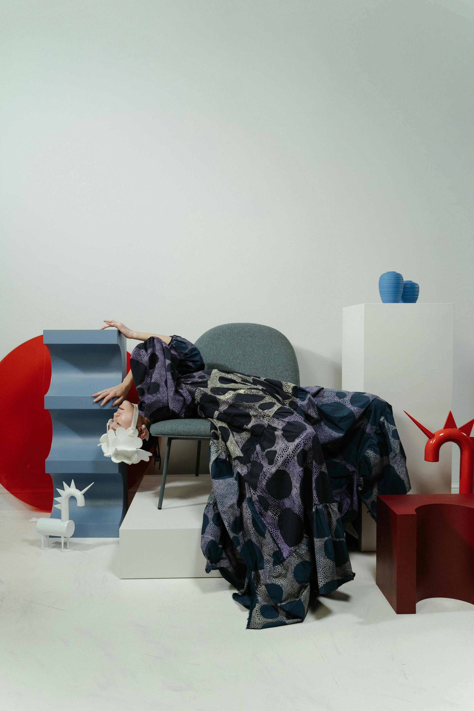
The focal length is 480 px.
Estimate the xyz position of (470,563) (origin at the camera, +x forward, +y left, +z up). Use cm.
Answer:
(160, -78, -69)

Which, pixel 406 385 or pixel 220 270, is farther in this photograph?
pixel 220 270

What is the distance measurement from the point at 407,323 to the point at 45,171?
6.50 feet

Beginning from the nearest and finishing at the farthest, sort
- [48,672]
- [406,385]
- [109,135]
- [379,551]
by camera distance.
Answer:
[48,672], [379,551], [406,385], [109,135]

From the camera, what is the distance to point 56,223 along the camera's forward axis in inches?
99.8

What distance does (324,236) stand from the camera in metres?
2.63

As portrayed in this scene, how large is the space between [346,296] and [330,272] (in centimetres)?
16

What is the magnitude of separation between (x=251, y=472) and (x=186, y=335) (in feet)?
3.68

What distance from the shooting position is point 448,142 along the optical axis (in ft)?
8.78

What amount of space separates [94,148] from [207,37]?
2.74 feet

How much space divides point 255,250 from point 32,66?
1.50 m

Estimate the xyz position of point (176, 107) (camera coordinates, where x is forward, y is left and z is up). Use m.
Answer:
(2.54, 0.32, 1.32)

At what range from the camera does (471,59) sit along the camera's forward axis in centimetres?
266

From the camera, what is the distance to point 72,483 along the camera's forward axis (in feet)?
6.77

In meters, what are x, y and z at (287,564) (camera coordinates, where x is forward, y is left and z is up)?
(1.52, -0.16, -0.66)

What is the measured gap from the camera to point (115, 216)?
8.36 feet

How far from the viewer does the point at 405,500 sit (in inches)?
64.3

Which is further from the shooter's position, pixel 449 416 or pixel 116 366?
pixel 116 366

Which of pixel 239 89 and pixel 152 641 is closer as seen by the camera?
pixel 152 641

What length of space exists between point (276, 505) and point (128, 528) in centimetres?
57

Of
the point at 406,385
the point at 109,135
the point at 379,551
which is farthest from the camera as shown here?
the point at 109,135

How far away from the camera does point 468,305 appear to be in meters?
2.71

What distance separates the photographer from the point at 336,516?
5.18ft
